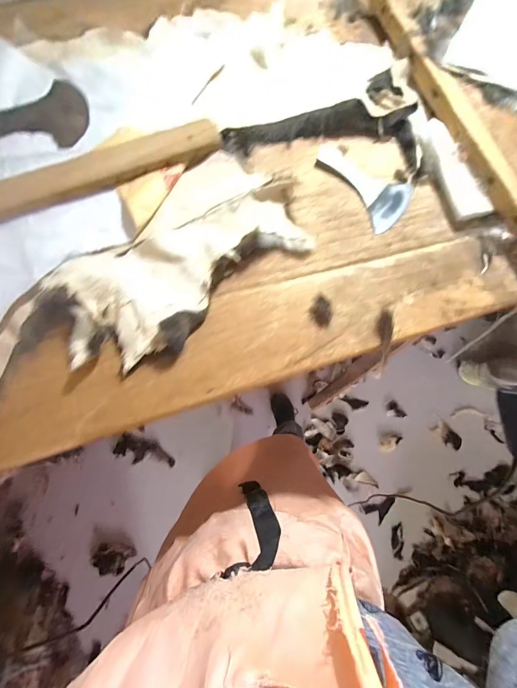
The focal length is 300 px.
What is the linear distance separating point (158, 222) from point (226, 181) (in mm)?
102

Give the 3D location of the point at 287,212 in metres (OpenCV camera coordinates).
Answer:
(0.038, -0.170, 0.386)

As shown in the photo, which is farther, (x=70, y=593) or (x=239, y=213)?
(x=70, y=593)

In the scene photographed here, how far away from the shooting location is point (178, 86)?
416 mm

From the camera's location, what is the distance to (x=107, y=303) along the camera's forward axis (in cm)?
33.0

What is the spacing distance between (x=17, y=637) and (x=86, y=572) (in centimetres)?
21.2

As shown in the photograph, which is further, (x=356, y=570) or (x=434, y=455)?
(x=434, y=455)

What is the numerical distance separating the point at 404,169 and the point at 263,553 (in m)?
0.532

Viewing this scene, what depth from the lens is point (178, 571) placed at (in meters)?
0.350

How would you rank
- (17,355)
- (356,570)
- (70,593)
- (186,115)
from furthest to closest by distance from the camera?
1. (70,593)
2. (186,115)
3. (356,570)
4. (17,355)

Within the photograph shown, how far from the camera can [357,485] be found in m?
1.149

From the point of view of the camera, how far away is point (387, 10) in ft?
1.507

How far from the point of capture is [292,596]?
0.233 meters

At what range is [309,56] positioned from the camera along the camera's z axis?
0.446 m

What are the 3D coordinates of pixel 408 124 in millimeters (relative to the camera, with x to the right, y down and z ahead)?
(215, -315, 428)

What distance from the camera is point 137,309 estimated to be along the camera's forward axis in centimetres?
33.5

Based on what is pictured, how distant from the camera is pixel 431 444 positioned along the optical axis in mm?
1170

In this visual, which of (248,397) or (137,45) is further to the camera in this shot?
(248,397)

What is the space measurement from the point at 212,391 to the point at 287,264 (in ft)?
0.598

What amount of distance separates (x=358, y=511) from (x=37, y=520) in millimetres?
1133

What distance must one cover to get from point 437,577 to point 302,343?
113.4cm

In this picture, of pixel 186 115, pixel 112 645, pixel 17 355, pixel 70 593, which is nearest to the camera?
pixel 112 645

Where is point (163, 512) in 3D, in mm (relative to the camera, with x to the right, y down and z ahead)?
(-345, 610, 1083)
